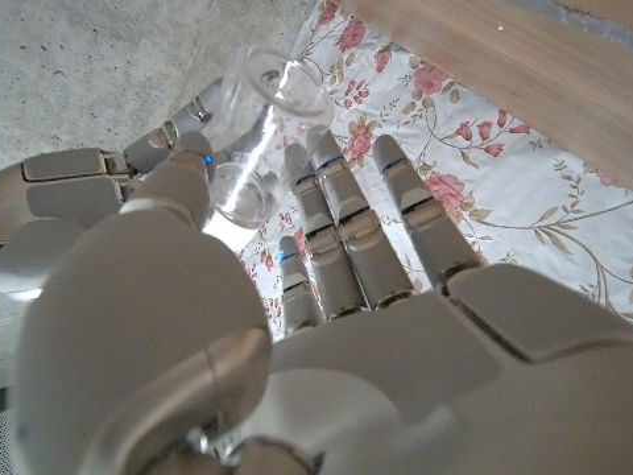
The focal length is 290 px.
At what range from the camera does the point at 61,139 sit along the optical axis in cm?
61.7

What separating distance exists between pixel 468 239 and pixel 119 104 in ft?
2.489

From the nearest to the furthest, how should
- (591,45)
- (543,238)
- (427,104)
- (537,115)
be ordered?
(591,45) → (537,115) → (543,238) → (427,104)

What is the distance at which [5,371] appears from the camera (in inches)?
36.68

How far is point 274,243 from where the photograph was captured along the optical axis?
74.8cm

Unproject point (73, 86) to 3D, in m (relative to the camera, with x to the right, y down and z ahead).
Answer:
(-0.497, -0.282, 0.571)

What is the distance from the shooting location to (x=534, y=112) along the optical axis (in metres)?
0.369

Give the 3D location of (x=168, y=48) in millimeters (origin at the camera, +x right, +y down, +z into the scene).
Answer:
(-325, -379, 627)

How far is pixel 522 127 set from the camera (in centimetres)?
43.6

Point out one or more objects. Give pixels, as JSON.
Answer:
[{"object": "clear medicine bottle", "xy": [256, 122]}]

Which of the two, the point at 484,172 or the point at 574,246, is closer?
the point at 574,246

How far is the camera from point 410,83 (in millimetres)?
547

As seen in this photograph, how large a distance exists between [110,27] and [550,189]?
0.789 meters

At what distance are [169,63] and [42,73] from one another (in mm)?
234

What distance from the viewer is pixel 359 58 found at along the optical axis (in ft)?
1.994

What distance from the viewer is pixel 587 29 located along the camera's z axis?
0.644 ft

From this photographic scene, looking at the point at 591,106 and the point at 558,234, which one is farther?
the point at 558,234

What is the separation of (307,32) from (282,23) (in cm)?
9.1
